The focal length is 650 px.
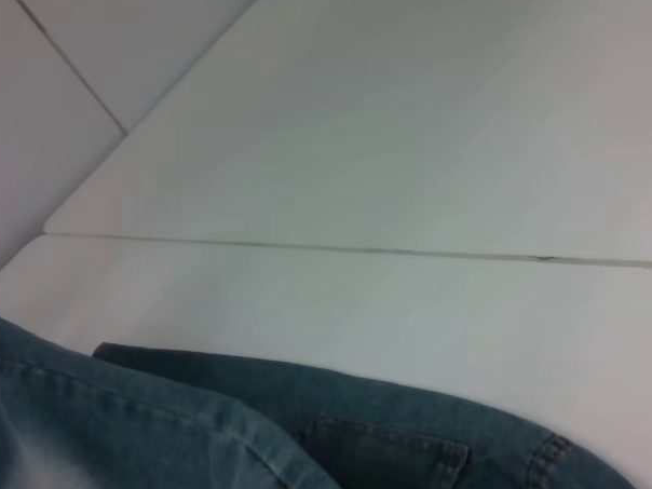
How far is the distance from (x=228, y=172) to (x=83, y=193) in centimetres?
26.9

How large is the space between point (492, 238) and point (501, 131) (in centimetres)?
12.8

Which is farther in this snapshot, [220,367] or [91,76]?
[91,76]

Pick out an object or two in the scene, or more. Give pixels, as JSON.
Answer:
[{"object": "denim", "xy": [254, 431]}]

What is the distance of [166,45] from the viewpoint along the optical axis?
3.310 ft

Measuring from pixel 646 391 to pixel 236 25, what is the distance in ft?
3.082

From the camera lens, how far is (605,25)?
584 mm

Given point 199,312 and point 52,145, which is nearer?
point 199,312

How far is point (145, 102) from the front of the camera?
992mm

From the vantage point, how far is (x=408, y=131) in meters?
0.616

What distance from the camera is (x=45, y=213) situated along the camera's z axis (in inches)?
35.34

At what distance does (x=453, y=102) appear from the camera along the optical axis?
2.016ft

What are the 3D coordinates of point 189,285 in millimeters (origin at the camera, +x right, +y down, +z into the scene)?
(-126, 38, 607)

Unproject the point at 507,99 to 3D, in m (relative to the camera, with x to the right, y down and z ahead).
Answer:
(0.159, -0.127, 0.575)

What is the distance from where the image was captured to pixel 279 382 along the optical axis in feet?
1.489

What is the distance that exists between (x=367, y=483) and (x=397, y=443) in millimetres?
28

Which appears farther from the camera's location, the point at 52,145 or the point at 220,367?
the point at 52,145

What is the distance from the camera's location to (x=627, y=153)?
1.499ft
